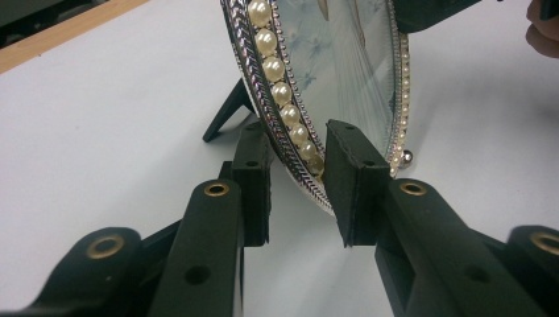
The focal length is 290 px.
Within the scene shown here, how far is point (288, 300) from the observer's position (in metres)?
0.140

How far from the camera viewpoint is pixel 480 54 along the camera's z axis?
0.906ft

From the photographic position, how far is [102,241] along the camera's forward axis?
0.060 meters

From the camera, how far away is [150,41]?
29.9 centimetres

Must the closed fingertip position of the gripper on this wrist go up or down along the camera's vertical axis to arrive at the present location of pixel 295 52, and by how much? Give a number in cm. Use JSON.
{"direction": "up", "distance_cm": 4.5}

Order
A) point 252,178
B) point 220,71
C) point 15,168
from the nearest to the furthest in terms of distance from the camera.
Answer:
point 252,178
point 15,168
point 220,71

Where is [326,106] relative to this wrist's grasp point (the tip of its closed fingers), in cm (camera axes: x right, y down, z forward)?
(0.9, -2.8, 0.7)

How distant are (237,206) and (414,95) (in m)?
0.216

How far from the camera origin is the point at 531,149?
196 millimetres

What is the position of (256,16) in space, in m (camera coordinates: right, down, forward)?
(-0.006, -0.042, 0.084)

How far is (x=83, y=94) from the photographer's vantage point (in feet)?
0.796

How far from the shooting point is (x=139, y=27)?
320mm

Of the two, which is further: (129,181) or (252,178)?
(129,181)

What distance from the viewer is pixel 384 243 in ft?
0.265

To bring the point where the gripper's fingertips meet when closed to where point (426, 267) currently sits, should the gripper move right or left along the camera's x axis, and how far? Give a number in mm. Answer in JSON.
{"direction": "right", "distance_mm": 18}

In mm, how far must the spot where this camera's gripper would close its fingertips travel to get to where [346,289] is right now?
70

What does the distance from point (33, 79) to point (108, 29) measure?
100 mm

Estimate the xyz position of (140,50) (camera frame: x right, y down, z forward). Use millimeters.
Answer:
(-139, -108, 286)

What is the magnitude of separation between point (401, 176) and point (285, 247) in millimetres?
89

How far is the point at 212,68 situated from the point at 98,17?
21.0 cm

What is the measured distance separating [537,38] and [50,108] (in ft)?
1.168

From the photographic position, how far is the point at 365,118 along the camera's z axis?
0.494ft

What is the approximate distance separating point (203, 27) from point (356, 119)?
0.251 metres

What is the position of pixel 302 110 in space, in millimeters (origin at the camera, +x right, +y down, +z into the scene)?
(8, -16, 96)

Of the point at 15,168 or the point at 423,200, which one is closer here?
the point at 423,200

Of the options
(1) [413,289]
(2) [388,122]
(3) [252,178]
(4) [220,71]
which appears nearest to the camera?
(1) [413,289]

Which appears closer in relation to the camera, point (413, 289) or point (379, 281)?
point (413, 289)
